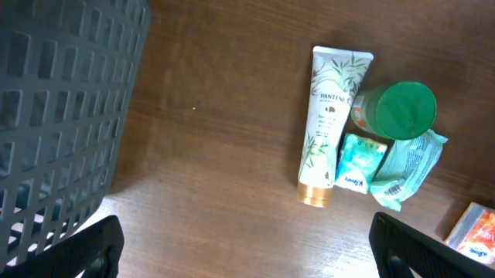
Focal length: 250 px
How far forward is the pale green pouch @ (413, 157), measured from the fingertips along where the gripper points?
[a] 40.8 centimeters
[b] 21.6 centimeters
b
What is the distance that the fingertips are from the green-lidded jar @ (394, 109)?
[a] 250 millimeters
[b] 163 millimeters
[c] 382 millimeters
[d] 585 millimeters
a
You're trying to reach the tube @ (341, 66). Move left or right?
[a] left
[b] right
b
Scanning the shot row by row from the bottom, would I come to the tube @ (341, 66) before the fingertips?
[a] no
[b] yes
a
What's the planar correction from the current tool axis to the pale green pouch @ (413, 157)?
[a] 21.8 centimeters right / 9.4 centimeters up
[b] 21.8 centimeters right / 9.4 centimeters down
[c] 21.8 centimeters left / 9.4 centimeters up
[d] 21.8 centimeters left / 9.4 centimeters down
b
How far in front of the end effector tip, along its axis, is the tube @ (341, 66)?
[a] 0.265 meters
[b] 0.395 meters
a
